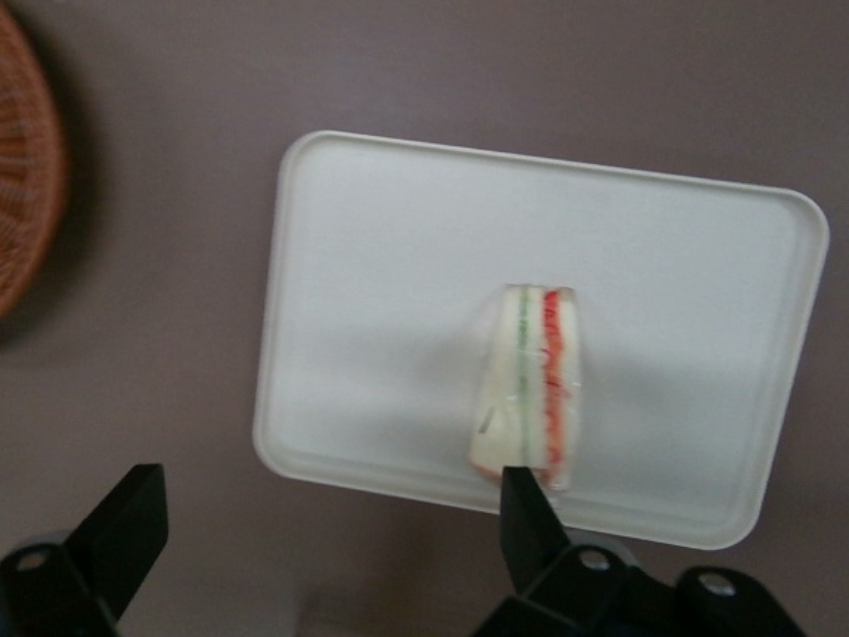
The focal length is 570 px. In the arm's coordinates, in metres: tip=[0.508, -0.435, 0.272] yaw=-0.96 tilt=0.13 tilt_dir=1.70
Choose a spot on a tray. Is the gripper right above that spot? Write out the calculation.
Tray: pixel (378, 297)
Spot straight below the gripper: (403, 320)
Offset right in the image ≈ -0.018 m
Offset up in the image ≈ 0.018 m
Image right, in the arm's axes = (cos(yaw), sin(yaw)) = (cos(-0.96), sin(-0.96)) = (0.574, -0.819)
Image up, in the arm's axes = (-sin(yaw), cos(yaw)) = (0.819, 0.574)
Move = offset right * image right + offset up * image up = -0.018 * (0.574, -0.819) + 0.018 * (0.819, 0.574) = (0.004, 0.025) m
New position = tip + move = (0.508, -0.435) + (0.004, 0.025) = (0.512, -0.410) m
Length of the move = sqrt(0.004^2 + 0.025^2) = 0.025 m
Lined up (within 0.02 m)? 0.025 >= 0.02, so no
